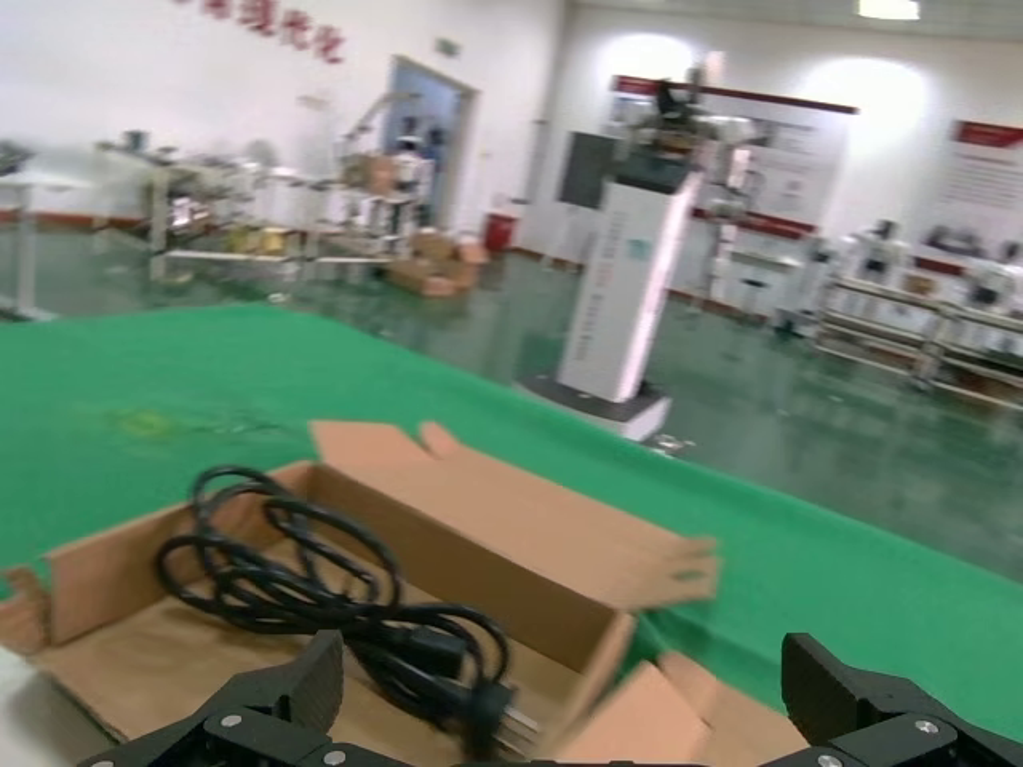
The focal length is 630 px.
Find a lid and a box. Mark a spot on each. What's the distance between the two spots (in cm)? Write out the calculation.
Lid: pixel (619, 560), depth ≈ 45.5 cm
Box: pixel (555, 560), depth ≈ 42.1 cm
Offset in the image plane ≈ 4.9 cm
Depth offset = 45.5 - 42.1 = 3.4 cm
Distance = √(offset in the image plane² + depth offset²) = √(4.9² + 3.4²) = 6.0 cm
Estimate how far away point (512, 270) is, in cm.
627.2
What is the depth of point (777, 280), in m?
5.834
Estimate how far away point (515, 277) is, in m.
6.119
